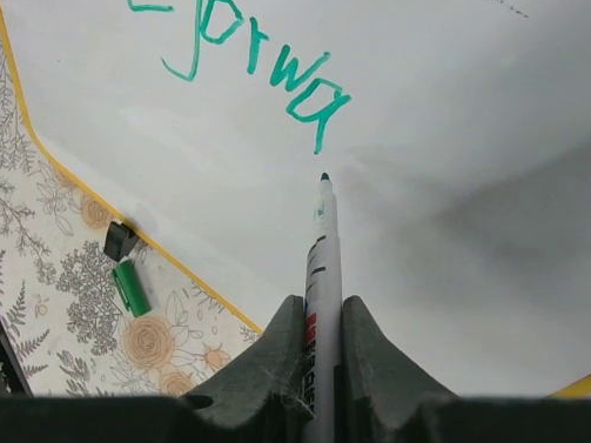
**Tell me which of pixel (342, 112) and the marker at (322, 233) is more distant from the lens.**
pixel (342, 112)

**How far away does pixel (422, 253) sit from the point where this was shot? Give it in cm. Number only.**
20.0

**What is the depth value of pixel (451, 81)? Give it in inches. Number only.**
6.0

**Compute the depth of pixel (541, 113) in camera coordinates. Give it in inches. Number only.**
5.5

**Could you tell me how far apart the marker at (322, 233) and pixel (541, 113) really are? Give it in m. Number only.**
0.071

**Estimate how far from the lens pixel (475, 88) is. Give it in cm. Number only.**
14.8

